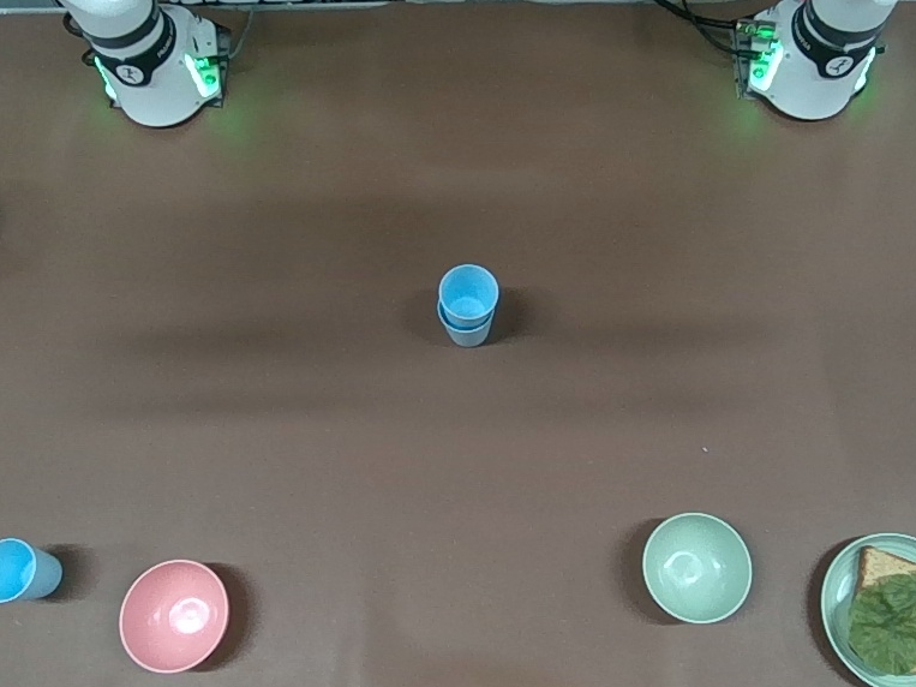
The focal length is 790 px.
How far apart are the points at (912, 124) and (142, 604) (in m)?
1.329
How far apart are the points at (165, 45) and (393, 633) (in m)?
0.906
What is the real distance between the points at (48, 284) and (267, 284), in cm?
32.7
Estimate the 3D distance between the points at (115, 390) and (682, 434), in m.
0.800
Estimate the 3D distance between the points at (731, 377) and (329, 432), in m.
0.567
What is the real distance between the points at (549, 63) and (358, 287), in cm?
49.1
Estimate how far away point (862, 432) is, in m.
1.081
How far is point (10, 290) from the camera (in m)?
1.180
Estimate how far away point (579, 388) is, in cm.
111.0
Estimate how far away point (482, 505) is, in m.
1.059
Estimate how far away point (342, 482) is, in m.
1.073
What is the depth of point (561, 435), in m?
1.086
